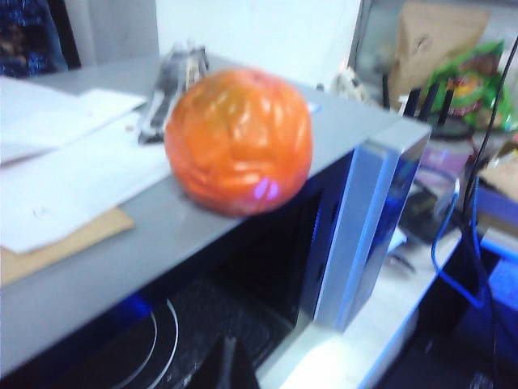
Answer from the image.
How far apart are the jaw tips and the orange?
A) 0.9 inches
B) 1.8 inches
C) 7.4 inches
D) 3.6 inches
Answer: D
